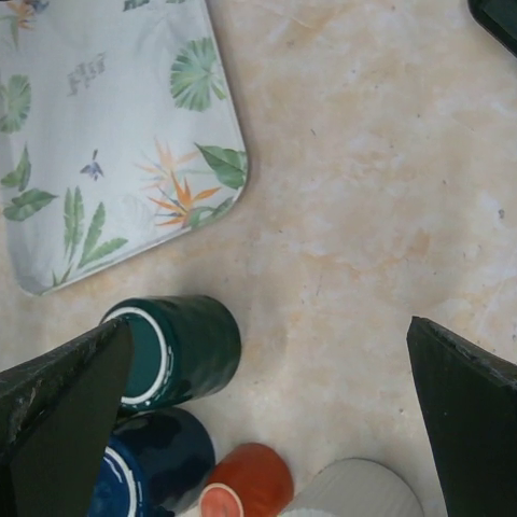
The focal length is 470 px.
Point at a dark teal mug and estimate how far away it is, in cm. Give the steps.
Position in the image: (184, 327)
Opposite edges: (164, 297), (187, 399)
Apparent size = sqrt((187 - 164)**2 + (399 - 297)**2) = 105 px
Actual size ~ 7.8 cm
Distance from the camera = focal length * actual size / apparent size = 470 * 7.8 / 105 = 34.9 cm
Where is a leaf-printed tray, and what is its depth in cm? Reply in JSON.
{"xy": [121, 153], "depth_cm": 46.1}
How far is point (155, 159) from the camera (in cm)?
44.2
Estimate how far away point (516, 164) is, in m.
0.312
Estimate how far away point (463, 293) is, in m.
0.321
